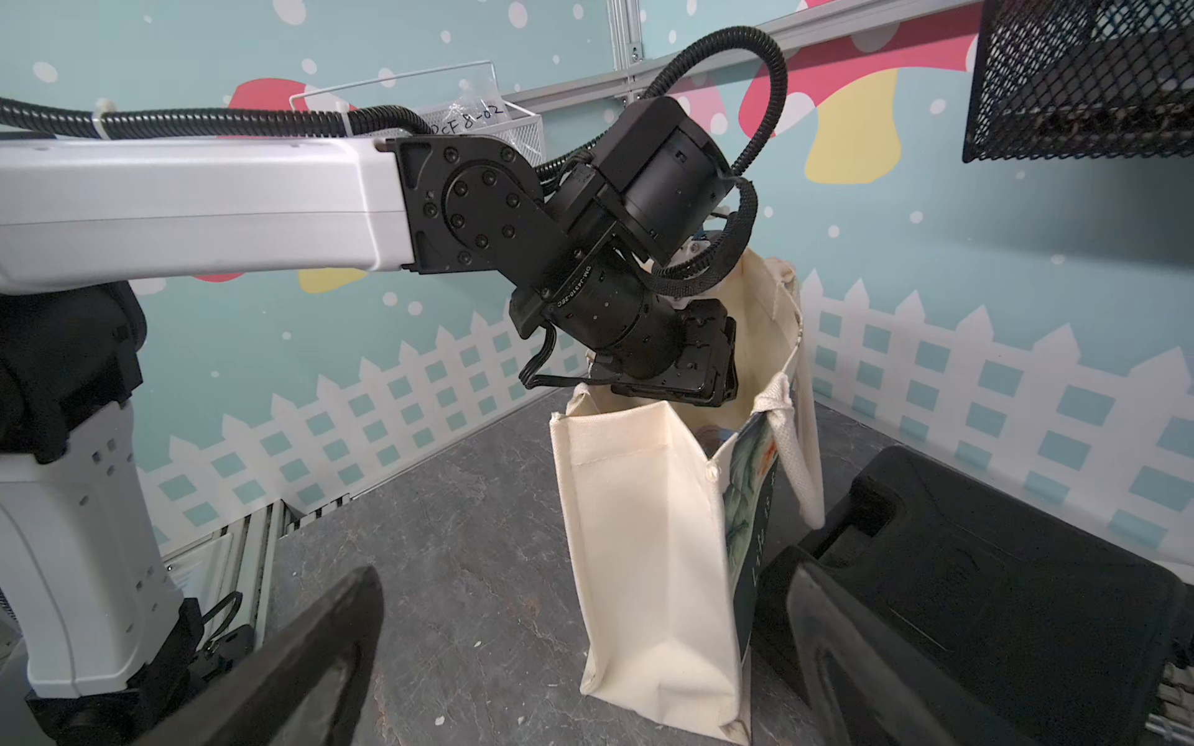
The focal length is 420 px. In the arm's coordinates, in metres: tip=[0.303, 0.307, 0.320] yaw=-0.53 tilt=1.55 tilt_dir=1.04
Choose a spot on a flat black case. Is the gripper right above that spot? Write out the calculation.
Flat black case: at (969, 580)
Spot straight below the gripper: below the image
Gap right in the image: about 0.241 m
Gap up in the image: about 0.142 m
Image right, in the arm's axes = (cos(yaw), sin(yaw)) = (cos(-0.53), sin(-0.53)) = (0.863, -0.506)
Image up, in the arm's axes = (-sin(yaw), cos(yaw)) = (0.506, 0.863)
Move = gap right * image right + gap up * image up = 0.241 * (0.863, -0.506) + 0.142 * (0.506, 0.863) = (0.280, 0.001) m
New position = tip + move = (0.303, 0.307) + (0.280, 0.001) = (0.583, 0.308) m
Length of the move = sqrt(0.280^2 + 0.001^2) = 0.280 m
Lined up (within 0.02 m)? 0.280 >= 0.02, so no
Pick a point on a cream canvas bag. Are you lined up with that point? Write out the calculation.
Cream canvas bag: at (645, 549)
Spot straight below the gripper: below the image
Gap right in the image: about 0.012 m
Gap up in the image: about 0.115 m
Image right, in the arm's axes = (cos(yaw), sin(yaw)) = (cos(-0.53), sin(-0.53)) = (0.863, -0.506)
Image up, in the arm's axes = (-sin(yaw), cos(yaw)) = (0.506, 0.863)
Move = gap right * image right + gap up * image up = 0.012 * (0.863, -0.506) + 0.115 * (0.506, 0.863) = (0.069, 0.093) m
New position = tip + move = (0.303, 0.307) + (0.069, 0.093) = (0.372, 0.400) m
Length of the move = sqrt(0.069^2 + 0.093^2) = 0.116 m
Lined up (within 0.02 m)? 0.116 >= 0.02, so no
